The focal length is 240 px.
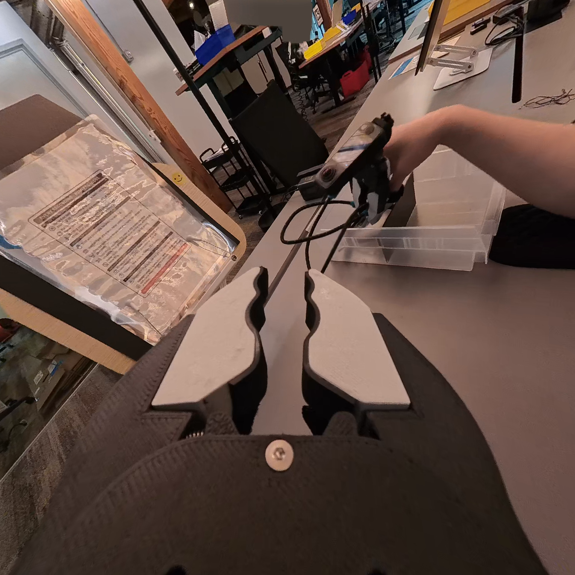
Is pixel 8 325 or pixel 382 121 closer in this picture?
pixel 382 121

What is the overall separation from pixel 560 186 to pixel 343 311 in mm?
390

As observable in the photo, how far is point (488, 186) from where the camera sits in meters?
0.445

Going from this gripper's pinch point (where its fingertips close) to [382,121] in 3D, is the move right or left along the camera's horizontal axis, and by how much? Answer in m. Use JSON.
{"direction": "right", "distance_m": 0.133}

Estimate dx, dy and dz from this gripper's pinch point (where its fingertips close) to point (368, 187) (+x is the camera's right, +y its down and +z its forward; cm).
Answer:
(13.9, -16.1, 26.6)

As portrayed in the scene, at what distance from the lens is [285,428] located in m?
0.362

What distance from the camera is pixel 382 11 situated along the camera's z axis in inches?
179.74

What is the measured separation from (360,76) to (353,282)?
474.0 cm

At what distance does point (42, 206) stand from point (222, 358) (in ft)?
1.452

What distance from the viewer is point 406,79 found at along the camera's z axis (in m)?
1.174

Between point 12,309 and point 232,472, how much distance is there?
0.443 m

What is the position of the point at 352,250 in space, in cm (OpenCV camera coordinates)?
(13.8, -7.8, 51.0)

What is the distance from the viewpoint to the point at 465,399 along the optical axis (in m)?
0.285

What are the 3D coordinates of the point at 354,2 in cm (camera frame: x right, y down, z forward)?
(124.8, -528.5, 447.9)

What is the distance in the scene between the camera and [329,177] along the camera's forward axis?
362mm

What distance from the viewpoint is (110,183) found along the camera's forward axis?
1.286ft

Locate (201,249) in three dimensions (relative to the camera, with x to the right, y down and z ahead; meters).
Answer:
(-0.165, -0.072, 0.464)

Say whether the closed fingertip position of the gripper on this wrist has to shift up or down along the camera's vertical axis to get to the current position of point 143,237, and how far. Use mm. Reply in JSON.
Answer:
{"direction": "up", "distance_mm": 76}

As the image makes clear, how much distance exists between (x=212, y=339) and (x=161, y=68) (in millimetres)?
6072

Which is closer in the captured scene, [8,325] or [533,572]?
[533,572]

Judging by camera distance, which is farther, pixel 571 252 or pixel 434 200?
pixel 434 200

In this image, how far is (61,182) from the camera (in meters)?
0.356

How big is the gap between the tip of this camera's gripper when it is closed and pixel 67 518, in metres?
0.119

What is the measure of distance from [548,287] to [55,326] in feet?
2.199

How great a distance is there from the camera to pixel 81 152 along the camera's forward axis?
0.374 metres

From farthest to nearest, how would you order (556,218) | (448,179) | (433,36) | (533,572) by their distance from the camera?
(433,36) → (448,179) → (556,218) → (533,572)

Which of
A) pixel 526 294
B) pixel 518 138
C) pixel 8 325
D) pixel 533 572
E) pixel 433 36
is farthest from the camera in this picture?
pixel 8 325
